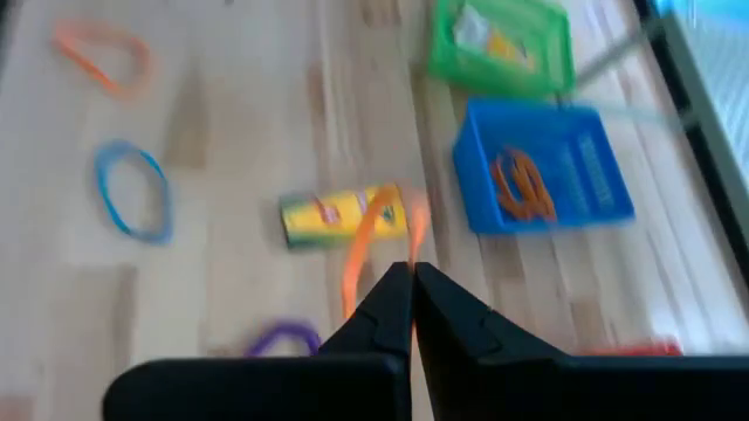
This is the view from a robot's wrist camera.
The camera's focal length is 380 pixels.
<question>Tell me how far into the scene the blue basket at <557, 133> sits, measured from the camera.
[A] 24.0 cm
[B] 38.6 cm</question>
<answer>B</answer>
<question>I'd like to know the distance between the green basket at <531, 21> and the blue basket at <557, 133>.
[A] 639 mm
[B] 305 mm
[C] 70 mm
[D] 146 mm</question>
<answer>D</answer>
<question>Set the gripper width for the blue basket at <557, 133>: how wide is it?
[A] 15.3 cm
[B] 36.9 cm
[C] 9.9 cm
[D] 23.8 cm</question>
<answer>A</answer>
